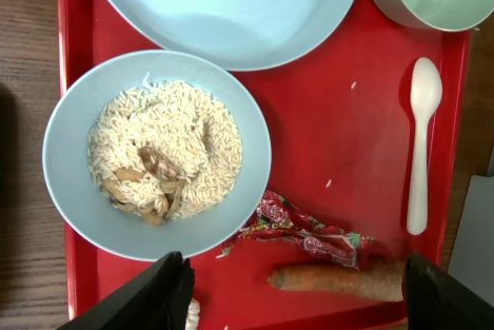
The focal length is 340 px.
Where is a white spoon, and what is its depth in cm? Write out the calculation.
Pixel: (427, 83)
Opposite edges: (412, 234), (429, 59)
Apparent size = √((429 - 412)² + (234 - 59)²) = 176 px
Real size ≈ 15.7 cm
Depth = focal length × real size / apparent size = 340 × 15.7 / 176 = 30.3 cm
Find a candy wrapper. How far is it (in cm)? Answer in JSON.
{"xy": [279, 222], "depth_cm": 26.5}
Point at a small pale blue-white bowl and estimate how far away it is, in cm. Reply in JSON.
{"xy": [115, 231], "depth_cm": 20.0}
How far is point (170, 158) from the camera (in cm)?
21.4
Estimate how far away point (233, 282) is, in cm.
26.5
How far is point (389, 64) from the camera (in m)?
0.285
